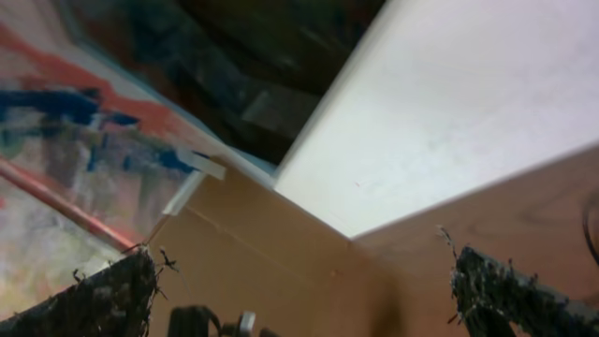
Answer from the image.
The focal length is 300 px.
Could you estimate how far point [441, 253] is from the camera?
Around 62.3 cm.

How far is point [459, 41] from me, looking through this camera?
It's roughly 43.9 cm from the lens.

how far away is point [484, 170] from the camera in this shot
59.3 cm or so.

